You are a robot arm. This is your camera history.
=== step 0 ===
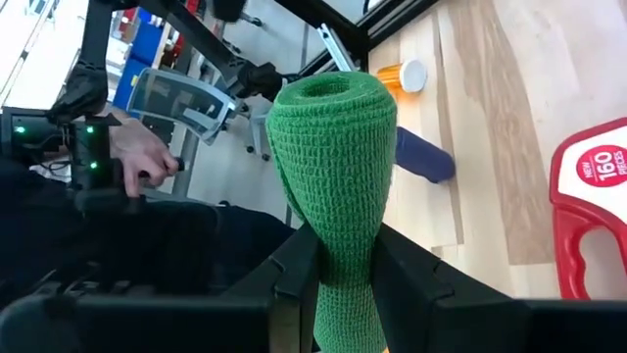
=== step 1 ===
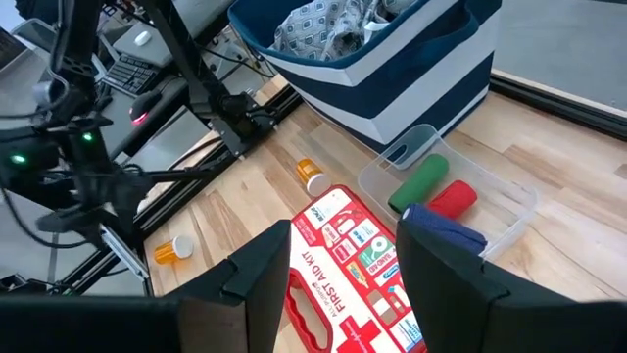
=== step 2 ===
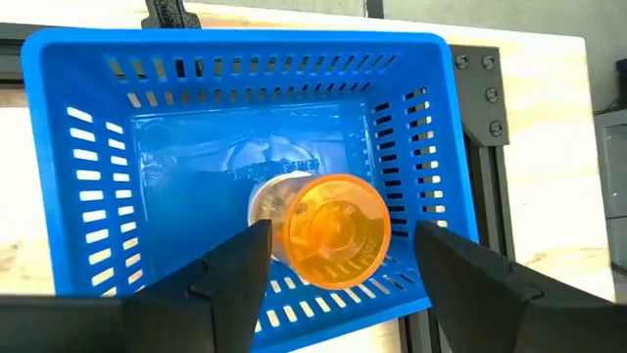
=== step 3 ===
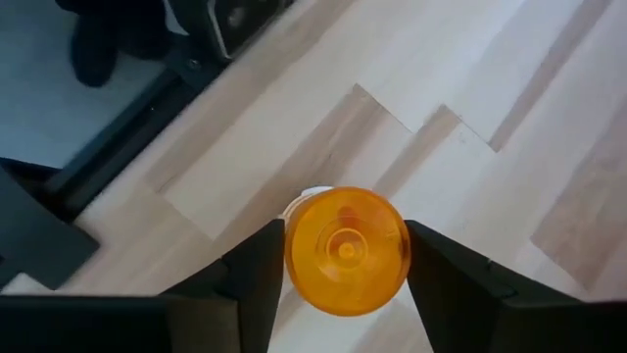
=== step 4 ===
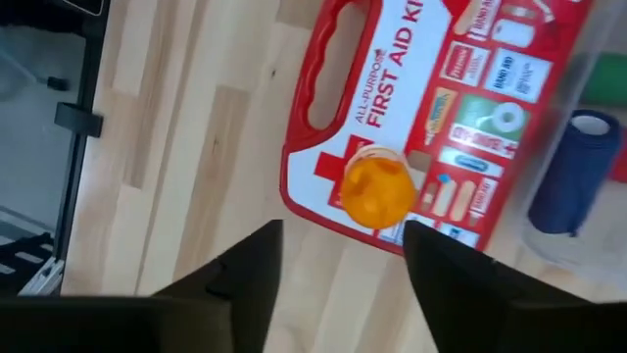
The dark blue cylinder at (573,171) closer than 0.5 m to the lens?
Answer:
yep
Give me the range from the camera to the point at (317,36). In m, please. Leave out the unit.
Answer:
0.24
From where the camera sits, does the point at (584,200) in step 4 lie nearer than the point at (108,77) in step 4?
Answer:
yep
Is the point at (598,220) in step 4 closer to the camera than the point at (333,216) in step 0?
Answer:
nope
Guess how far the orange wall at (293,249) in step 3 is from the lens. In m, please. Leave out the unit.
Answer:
0.09
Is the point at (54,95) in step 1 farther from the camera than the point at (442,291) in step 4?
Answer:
yep
